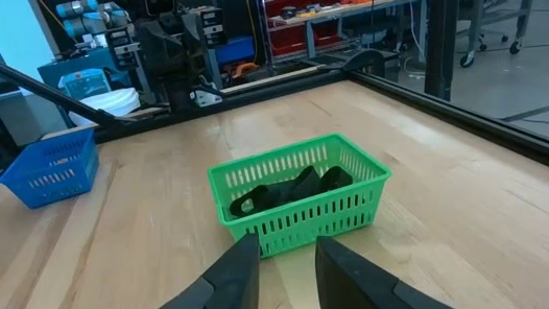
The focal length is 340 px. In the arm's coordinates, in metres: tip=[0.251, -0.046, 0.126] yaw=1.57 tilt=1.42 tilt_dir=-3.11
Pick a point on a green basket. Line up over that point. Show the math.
Green basket: pixel (338, 210)
Spot straight below the gripper: below the image
Offset right in the image: about 0.037 m
Offset up in the image: about 0.163 m
Image right, in the arm's axes = (cos(yaw), sin(yaw)) = (cos(1.57), sin(1.57)) = (0.001, 1.000)
Image up, in the arm's axes = (-sin(yaw), cos(yaw)) = (-1.000, 0.001)
Move = offset right * image right + offset up * image up = 0.037 * (0.001, 1.000) + 0.163 * (-1.000, 0.001) = (-0.163, 0.037) m
Target = tip + move = (0.251, -0.046) + (-0.163, 0.037) = (0.088, -0.009) m
Length of the move = sqrt((-0.163)^2 + 0.037^2) = 0.167 m
Already lined up (within 0.02 m)? 0.167 >= 0.02, so no
